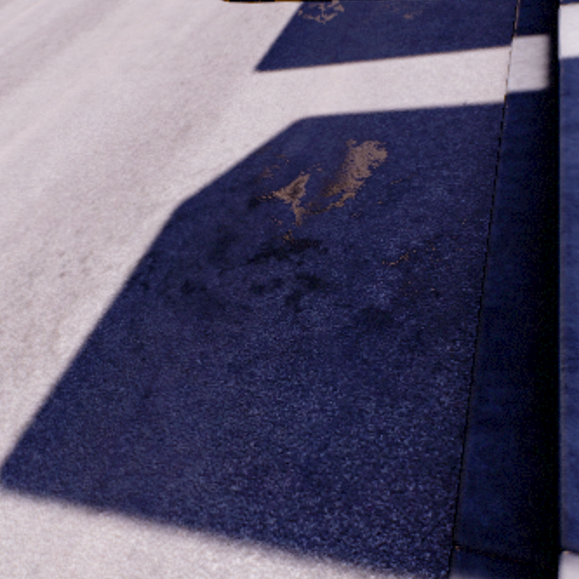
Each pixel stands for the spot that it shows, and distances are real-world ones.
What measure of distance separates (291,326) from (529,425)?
1.51 metres

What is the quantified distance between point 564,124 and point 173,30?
6.23 meters

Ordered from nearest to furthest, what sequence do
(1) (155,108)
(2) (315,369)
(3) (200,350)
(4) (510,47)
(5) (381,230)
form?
(2) (315,369) < (3) (200,350) < (5) (381,230) < (4) (510,47) < (1) (155,108)

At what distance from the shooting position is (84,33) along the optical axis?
9058mm

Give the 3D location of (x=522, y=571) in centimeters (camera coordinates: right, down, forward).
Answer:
(94, 113, 228)

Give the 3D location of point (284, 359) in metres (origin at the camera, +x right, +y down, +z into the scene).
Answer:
(-0.03, 0.42, 3.41)

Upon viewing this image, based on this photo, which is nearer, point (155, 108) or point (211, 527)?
point (211, 527)

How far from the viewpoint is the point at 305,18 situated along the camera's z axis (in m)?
7.23

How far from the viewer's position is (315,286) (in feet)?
12.4

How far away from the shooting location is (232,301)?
152 inches

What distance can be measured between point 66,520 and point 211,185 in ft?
9.69

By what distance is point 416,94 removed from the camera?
17.1 ft

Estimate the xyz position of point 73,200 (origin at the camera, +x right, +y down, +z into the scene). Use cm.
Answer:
(-207, -86, 535)

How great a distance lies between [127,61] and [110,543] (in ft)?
22.0

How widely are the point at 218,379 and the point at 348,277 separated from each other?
43.3 inches

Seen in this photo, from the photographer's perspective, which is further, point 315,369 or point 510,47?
point 510,47

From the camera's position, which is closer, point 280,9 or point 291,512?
point 291,512

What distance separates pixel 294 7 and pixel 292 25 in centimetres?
63

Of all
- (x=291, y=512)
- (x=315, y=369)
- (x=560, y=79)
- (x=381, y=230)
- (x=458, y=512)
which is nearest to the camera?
(x=458, y=512)

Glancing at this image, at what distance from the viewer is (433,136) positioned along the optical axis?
4.66 m

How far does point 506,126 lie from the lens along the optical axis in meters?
4.39

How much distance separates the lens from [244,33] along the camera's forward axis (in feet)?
24.1

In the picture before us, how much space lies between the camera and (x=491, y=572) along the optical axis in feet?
7.56
